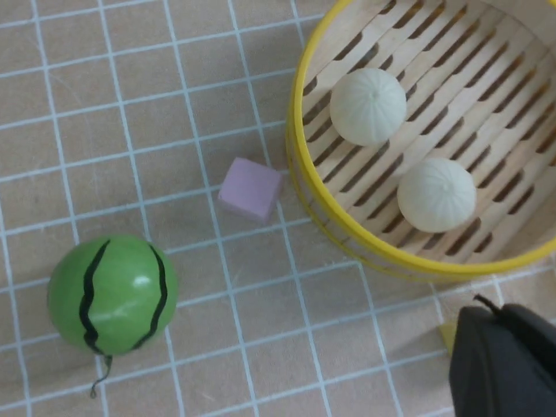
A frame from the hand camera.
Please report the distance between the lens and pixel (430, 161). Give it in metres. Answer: approximately 0.35 metres
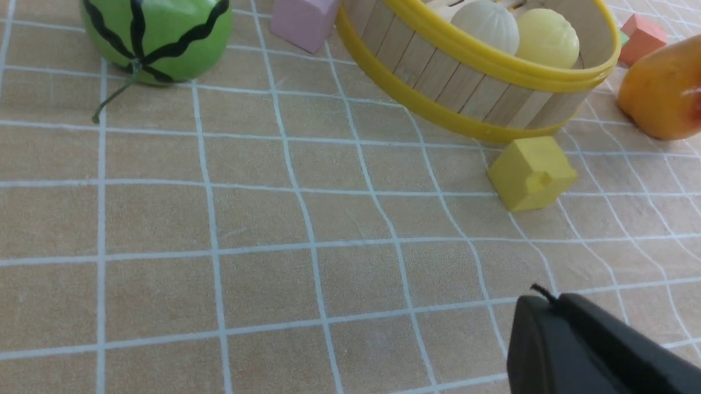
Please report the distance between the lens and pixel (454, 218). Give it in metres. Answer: approximately 0.32 metres
